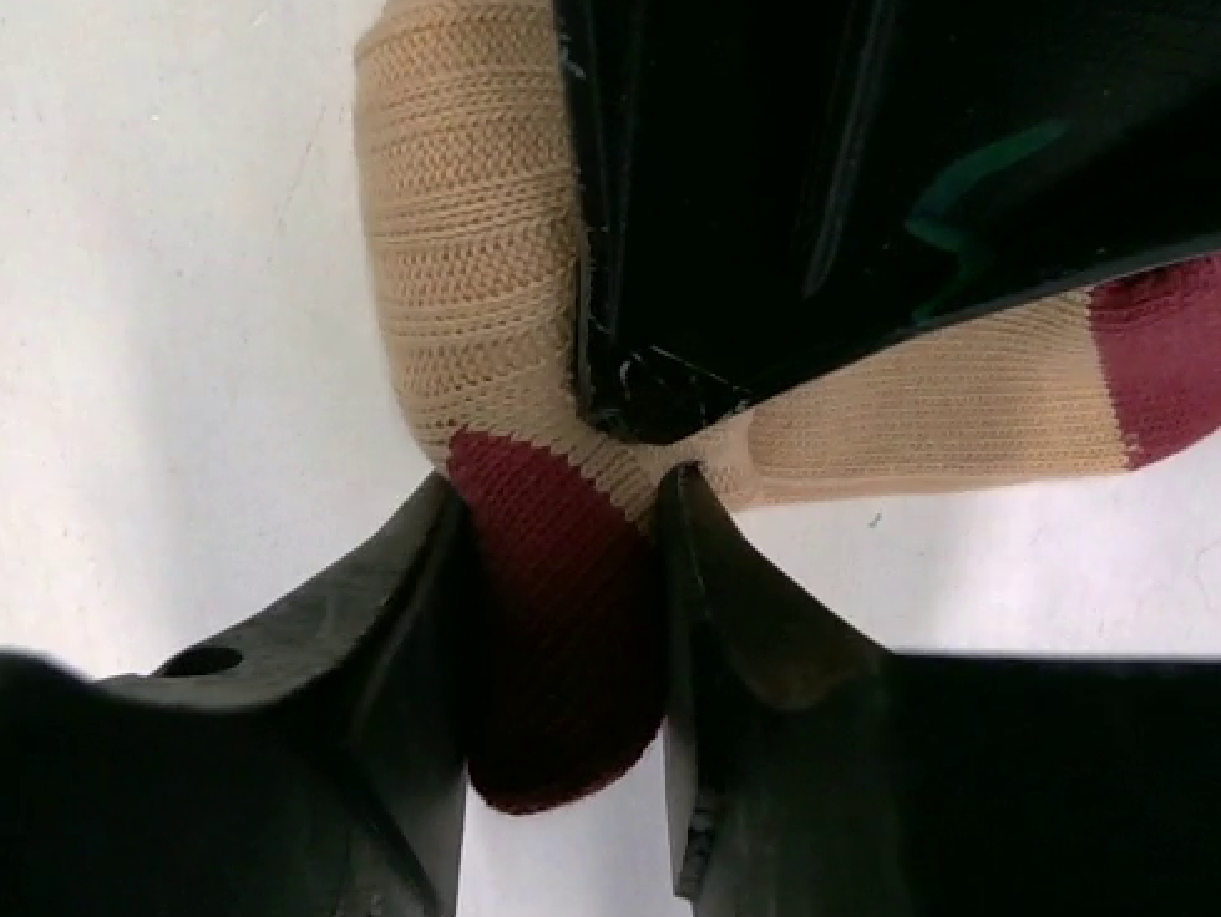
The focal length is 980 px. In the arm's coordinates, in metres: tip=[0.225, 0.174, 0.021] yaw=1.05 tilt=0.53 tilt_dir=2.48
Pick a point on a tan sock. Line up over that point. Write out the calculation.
Tan sock: at (1102, 380)
Where the gripper would land: (570, 473)
Error right in the picture ≈ 0.086 m
Error up in the picture ≈ 0.010 m
Picture right, in the arm's axes = (cos(yaw), sin(yaw)) = (cos(1.05), sin(1.05)) = (0.498, 0.867)
Picture up, in the arm's axes = (-sin(yaw), cos(yaw)) = (-0.867, 0.498)
Move = error right × picture right + error up × picture up = 0.086 × (0.498, 0.867) + 0.010 × (-0.867, 0.498) = (0.034, 0.080) m
New position = tip + move = (0.225, 0.174) + (0.034, 0.080) = (0.259, 0.254) m
Distance to move = √(0.034² + 0.080²) = 0.087 m
Lined up already (within 0.02 m)? 0.087 ≥ 0.02, so no
